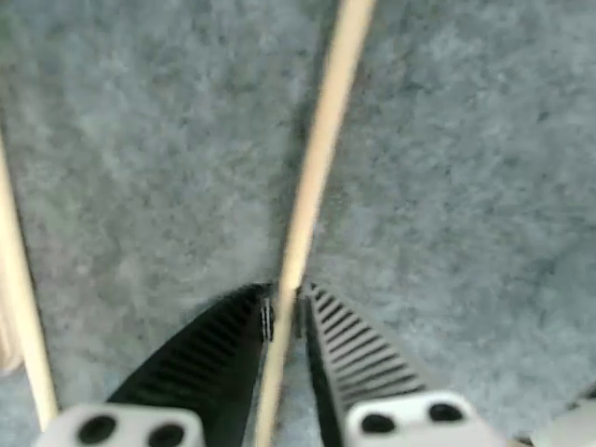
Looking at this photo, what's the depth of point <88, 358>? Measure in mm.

Close to 134 millimeters.

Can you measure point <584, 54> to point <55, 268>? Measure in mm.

Approximately 142 millimeters.

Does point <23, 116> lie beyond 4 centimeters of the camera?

Yes.

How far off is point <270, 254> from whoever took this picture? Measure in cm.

I'd say 11.6 centimeters.

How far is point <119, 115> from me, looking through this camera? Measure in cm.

Around 9.8 centimeters.

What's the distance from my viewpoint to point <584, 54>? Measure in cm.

It's 9.2 centimeters away.

